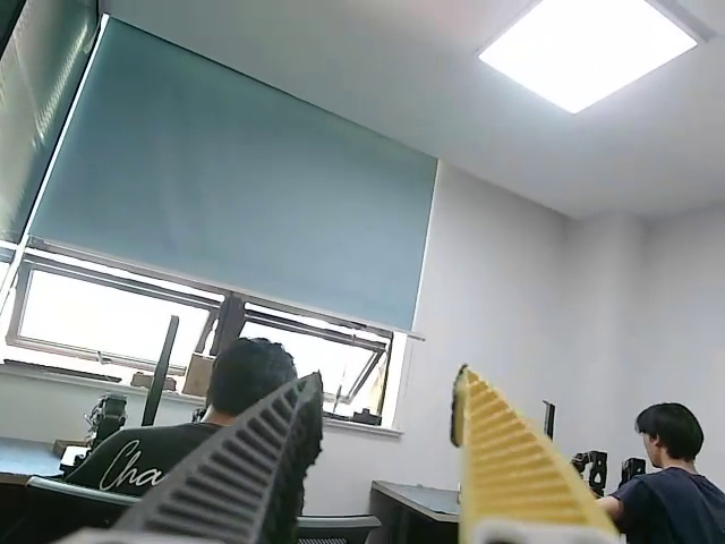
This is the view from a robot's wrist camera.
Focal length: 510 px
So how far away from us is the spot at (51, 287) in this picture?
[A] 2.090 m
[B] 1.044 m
[A]

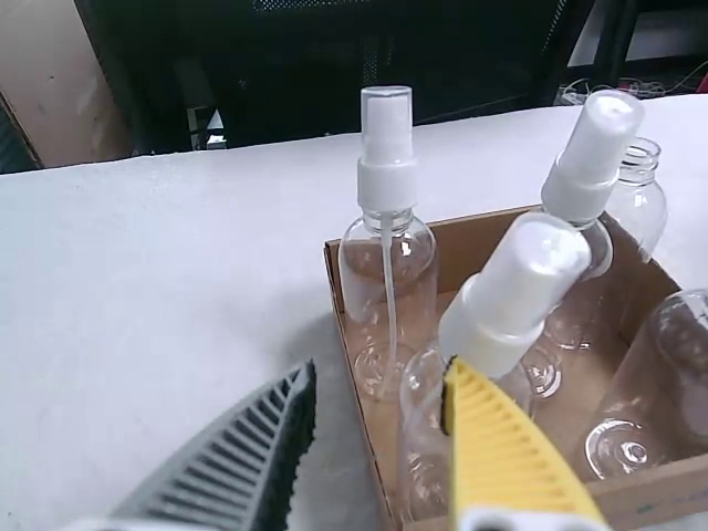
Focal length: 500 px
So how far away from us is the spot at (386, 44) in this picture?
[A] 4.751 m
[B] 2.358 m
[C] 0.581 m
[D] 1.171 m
[C]

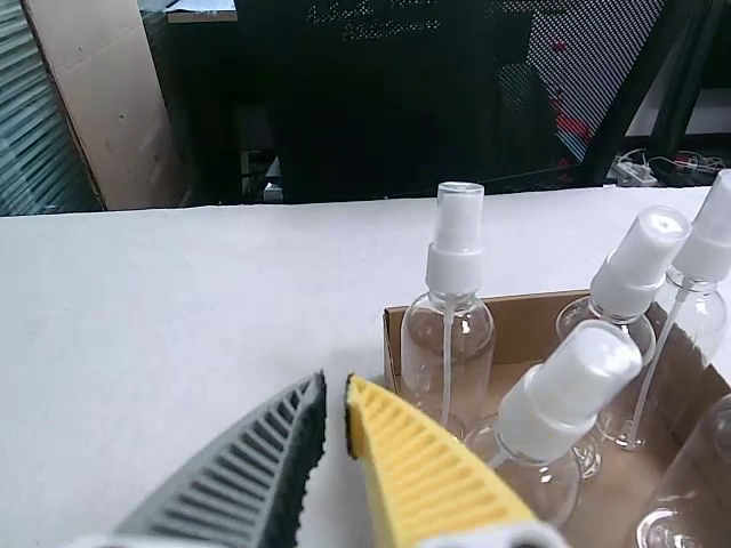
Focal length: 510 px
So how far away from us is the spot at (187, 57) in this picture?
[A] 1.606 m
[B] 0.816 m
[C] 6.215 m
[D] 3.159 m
[A]

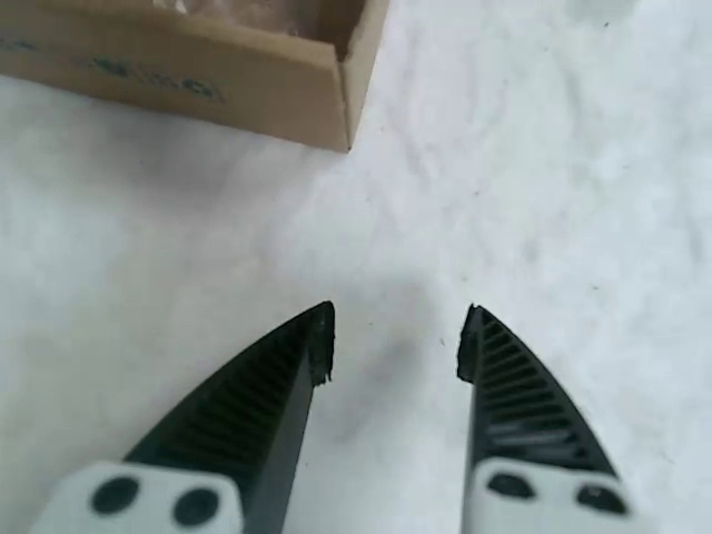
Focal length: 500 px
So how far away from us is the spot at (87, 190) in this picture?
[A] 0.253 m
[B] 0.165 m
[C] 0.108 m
[B]

